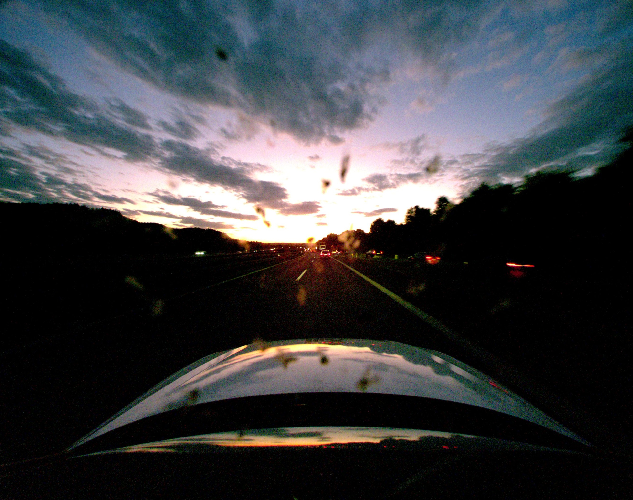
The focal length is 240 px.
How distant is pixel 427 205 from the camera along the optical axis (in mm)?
48781

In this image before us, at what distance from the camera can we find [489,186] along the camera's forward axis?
34.4 meters

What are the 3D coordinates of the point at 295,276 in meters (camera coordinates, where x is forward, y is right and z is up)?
(14.09, -1.51, -1.63)

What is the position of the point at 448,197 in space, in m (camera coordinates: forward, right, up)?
(42.48, 22.97, 9.12)

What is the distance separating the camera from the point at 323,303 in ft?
21.9

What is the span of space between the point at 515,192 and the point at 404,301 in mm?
38418

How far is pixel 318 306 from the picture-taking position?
6.48m

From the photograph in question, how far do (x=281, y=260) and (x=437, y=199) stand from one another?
30.7m

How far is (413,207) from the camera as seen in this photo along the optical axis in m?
52.3

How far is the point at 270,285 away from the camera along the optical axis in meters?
10.6

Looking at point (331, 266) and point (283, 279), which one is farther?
point (331, 266)

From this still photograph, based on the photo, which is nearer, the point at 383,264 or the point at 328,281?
the point at 328,281

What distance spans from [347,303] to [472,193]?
38386mm

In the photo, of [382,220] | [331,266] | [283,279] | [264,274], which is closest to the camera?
[283,279]

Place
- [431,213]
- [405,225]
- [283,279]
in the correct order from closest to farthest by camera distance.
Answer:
[283,279] → [431,213] → [405,225]

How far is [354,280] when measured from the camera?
11513 millimetres

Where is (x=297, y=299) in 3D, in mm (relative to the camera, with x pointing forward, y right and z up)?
(7368, -738, -1553)

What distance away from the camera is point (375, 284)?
1014 centimetres

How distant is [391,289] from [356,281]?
8.68ft

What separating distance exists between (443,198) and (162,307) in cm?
4608

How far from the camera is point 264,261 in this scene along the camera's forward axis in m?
26.2

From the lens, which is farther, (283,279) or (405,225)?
(405,225)

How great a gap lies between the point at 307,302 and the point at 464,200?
37523mm
